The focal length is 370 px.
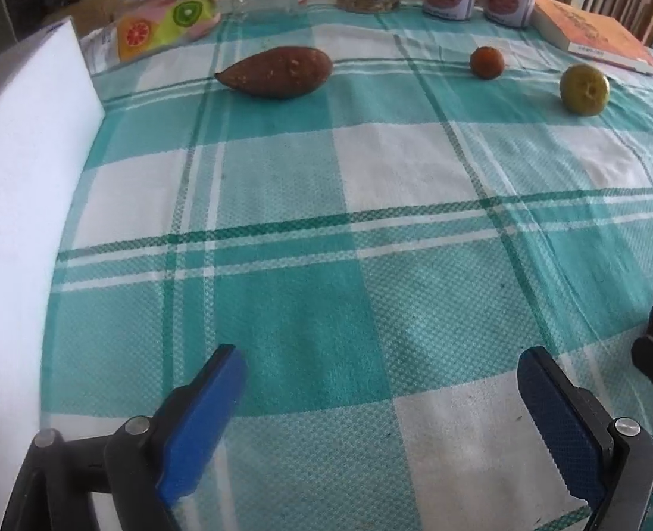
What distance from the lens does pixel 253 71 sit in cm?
24.0

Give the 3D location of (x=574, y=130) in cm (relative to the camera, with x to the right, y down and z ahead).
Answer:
(20.3, -11.3, 24.0)

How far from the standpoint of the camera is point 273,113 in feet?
0.814

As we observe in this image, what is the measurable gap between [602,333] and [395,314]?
11.3 cm

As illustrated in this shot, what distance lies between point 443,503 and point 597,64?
0.494m

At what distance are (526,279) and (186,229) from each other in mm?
187

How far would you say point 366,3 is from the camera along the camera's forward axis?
348 millimetres

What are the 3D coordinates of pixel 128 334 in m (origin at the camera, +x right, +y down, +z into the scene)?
(-0.101, 0.035, 0.165)

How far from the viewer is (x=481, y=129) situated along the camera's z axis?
0.236m

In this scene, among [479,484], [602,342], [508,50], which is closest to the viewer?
[479,484]

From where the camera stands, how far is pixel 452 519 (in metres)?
0.116

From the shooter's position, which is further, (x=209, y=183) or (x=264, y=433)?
(x=209, y=183)

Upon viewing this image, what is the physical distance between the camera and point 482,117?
24.3 centimetres

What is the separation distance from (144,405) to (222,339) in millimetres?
50

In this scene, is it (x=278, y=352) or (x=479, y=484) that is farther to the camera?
(x=278, y=352)

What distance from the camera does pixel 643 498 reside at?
3.8 cm

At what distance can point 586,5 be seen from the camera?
4.439ft

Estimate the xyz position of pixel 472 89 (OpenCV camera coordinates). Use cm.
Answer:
(11.9, -14.7, 26.4)

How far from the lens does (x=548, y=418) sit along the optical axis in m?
0.080

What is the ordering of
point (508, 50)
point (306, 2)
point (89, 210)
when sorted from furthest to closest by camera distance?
point (306, 2) > point (508, 50) > point (89, 210)

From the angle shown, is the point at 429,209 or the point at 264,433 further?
the point at 429,209

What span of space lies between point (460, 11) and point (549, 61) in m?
0.122
